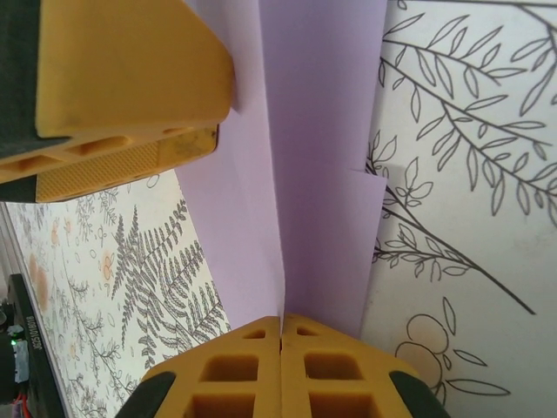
distance camera to the point at x=152, y=214:
6.2in.
real distance the point at x=459, y=321 to the paper @ x=322, y=131:
2.0in.
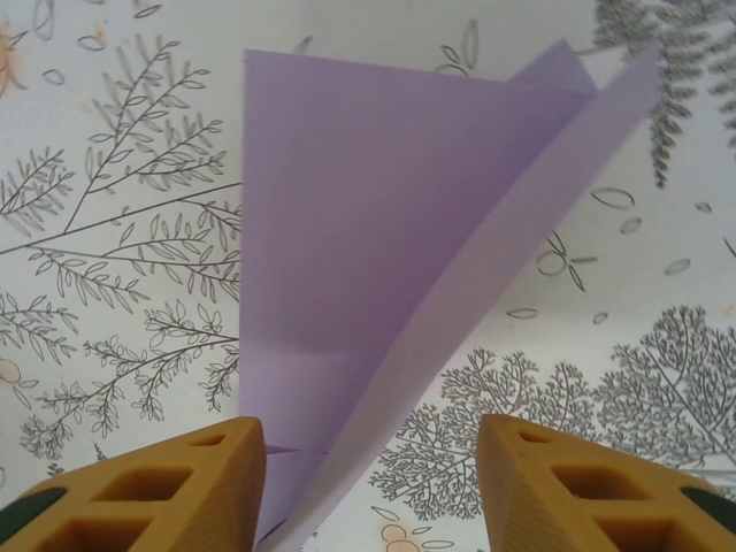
distance camera to the paper plane @ x=345, y=230:
4.8in.
real distance the paper plane @ x=345, y=230 to the point at x=401, y=451:
2.7in.
